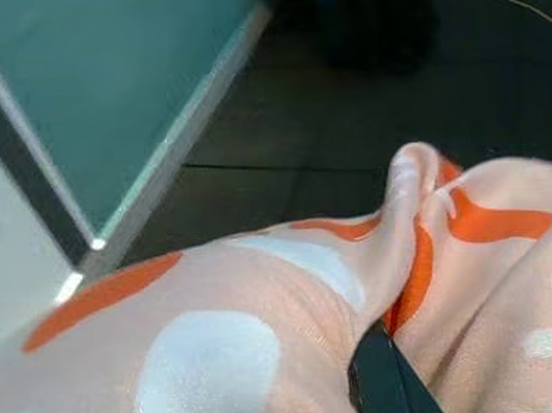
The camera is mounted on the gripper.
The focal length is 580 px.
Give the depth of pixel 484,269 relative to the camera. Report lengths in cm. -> 11.5
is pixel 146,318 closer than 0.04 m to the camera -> No
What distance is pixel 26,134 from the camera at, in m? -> 1.103
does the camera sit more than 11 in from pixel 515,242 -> No
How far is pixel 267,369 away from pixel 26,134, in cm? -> 115.0
